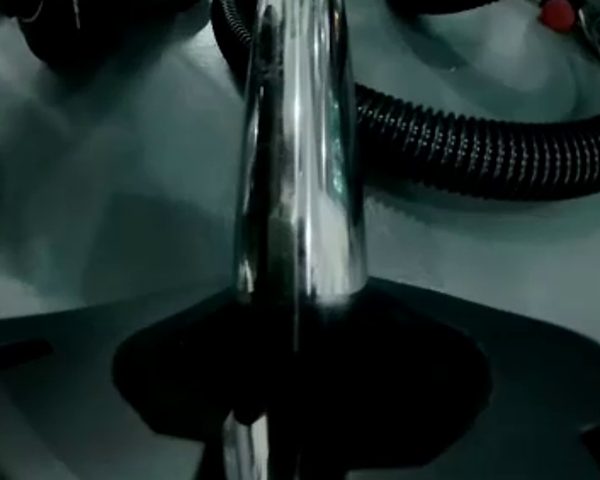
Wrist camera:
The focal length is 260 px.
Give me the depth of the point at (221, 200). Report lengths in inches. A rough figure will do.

7

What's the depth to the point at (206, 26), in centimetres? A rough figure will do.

19

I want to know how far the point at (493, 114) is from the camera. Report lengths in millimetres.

156

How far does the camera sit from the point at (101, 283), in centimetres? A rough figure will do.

17

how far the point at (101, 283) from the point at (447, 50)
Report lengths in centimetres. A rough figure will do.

34

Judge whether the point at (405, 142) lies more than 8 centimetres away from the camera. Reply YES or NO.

YES

